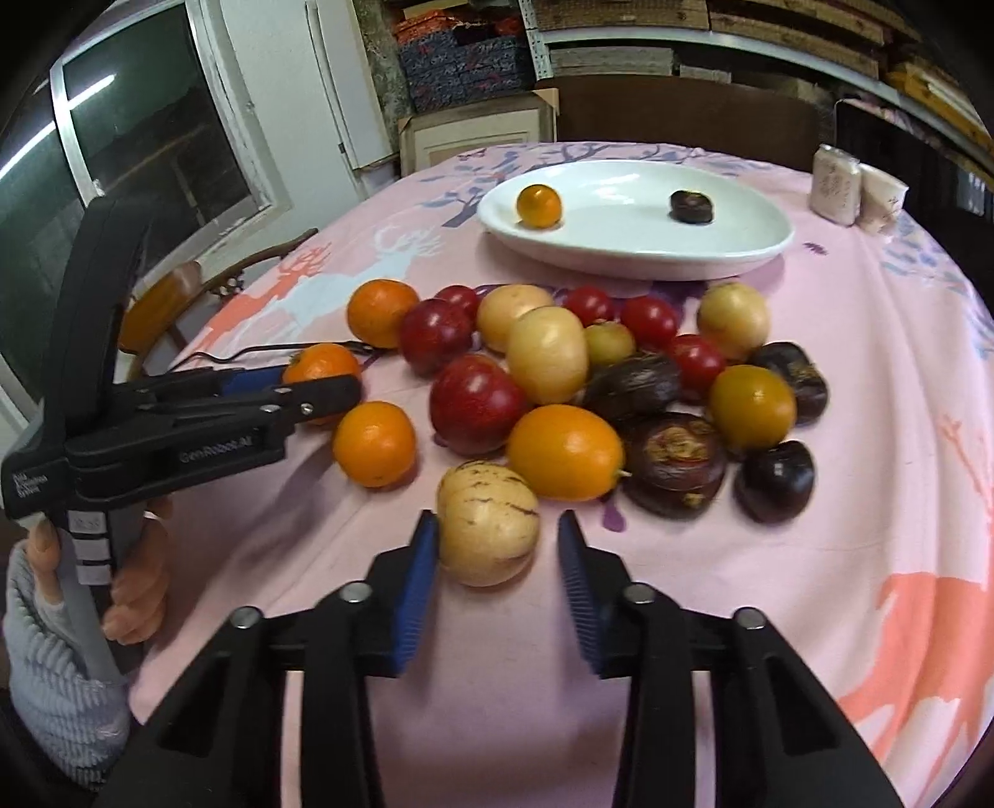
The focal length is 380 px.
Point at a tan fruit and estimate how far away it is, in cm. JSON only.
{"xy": [505, 304], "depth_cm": 18.9}
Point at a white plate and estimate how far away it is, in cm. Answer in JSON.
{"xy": [615, 228], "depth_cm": 27.0}
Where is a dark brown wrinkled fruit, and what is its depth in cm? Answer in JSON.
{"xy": [775, 481], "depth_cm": 10.9}
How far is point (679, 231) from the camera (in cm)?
25.4
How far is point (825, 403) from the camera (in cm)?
13.0
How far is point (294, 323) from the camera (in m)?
0.28
